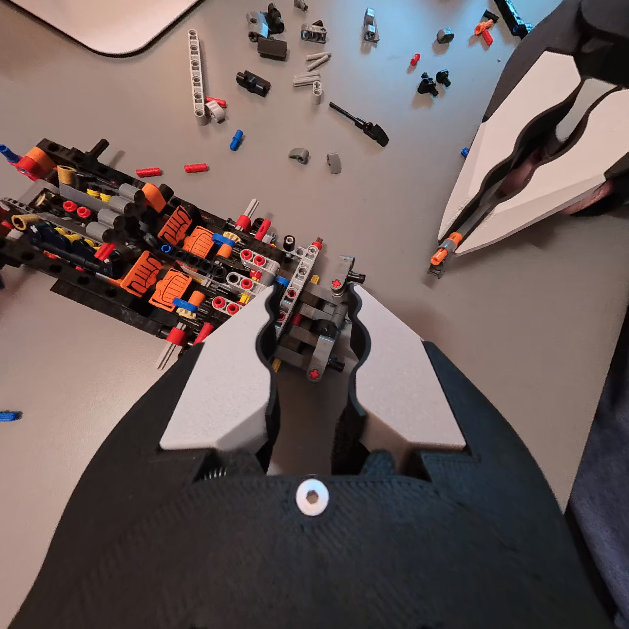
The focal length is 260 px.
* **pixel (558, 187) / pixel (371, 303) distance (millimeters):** 104
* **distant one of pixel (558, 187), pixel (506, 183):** pixel (506, 183)
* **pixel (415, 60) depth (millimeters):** 244
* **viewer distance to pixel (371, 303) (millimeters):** 114
